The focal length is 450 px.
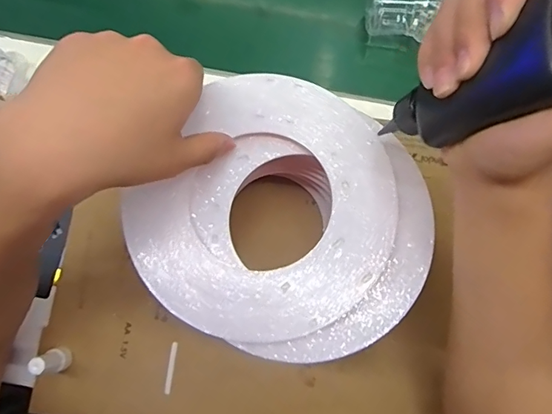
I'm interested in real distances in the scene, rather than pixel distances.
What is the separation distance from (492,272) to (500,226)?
32 mm

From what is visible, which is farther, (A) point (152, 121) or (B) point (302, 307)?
(B) point (302, 307)

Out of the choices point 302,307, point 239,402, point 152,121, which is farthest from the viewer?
point 239,402

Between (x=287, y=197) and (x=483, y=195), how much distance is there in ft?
0.709

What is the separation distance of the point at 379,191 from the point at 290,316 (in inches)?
4.34

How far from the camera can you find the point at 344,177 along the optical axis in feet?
1.074

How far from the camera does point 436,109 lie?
0.804 ft

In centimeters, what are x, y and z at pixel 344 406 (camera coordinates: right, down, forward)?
(6.1, 17.7, 39.6)

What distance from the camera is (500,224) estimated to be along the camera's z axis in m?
0.256

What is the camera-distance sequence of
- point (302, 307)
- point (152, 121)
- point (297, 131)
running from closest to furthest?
1. point (152, 121)
2. point (302, 307)
3. point (297, 131)

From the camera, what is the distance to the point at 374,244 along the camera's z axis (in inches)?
12.49

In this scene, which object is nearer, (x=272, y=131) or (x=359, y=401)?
(x=272, y=131)

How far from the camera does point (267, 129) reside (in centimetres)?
33.6

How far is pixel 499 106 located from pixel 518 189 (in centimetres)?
4.9

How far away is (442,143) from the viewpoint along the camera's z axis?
250mm

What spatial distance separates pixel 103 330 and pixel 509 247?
0.343 meters

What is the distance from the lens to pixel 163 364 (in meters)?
0.408

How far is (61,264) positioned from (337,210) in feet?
0.897

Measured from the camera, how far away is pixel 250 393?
0.398 m

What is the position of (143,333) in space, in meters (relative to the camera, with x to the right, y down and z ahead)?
(-0.122, 0.117, 0.414)

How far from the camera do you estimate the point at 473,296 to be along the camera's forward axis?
291mm

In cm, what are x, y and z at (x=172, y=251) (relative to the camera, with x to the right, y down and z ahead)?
(-7.3, 3.1, 31.5)

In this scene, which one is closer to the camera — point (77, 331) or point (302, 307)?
point (302, 307)
